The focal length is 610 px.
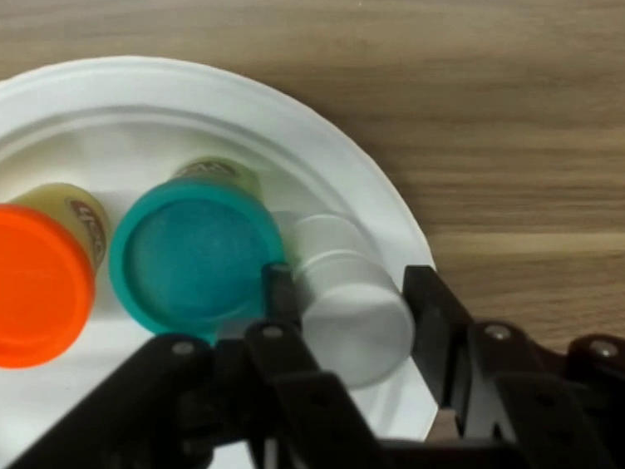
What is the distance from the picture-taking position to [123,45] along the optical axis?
0.197 meters

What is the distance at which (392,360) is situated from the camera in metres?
0.165

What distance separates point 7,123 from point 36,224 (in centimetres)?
4.7

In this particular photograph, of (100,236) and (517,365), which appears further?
(100,236)

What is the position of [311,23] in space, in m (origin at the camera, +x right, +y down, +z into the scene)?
(-0.001, -0.069, 0.200)

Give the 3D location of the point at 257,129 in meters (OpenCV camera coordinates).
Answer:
(-0.019, -0.035, 0.201)

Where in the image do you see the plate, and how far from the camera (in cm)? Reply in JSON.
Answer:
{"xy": [129, 81], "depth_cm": 19.0}

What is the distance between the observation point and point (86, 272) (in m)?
0.170

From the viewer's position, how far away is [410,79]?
211 mm

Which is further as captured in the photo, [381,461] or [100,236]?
[100,236]

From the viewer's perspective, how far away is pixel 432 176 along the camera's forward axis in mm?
225

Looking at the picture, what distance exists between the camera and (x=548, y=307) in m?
0.249

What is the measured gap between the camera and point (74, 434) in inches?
3.60

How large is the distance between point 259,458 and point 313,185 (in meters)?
0.112

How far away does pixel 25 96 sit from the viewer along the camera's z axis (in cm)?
18.7

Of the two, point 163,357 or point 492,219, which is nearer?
point 163,357

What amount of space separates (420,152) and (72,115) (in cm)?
12.0

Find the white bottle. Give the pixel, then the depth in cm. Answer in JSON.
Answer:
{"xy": [356, 313], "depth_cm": 16.0}

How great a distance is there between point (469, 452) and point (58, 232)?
0.402ft
